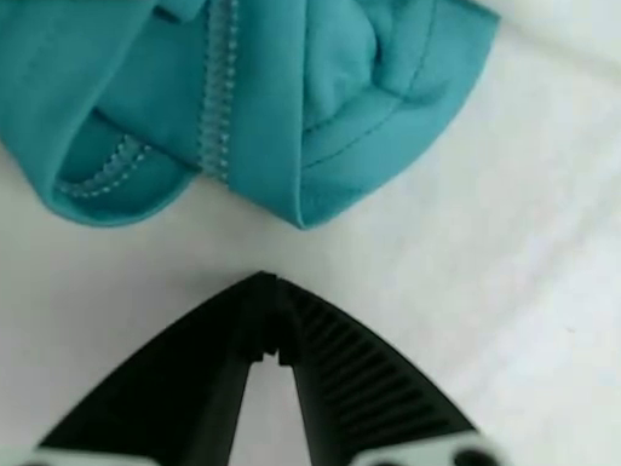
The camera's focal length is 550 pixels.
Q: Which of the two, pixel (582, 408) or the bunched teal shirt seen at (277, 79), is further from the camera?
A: pixel (582, 408)
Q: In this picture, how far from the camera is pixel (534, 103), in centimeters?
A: 10.3
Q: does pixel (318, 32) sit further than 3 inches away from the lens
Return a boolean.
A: True
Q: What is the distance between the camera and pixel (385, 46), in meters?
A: 0.098
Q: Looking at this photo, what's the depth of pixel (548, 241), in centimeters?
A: 11.1
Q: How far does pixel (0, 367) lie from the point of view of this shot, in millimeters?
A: 126
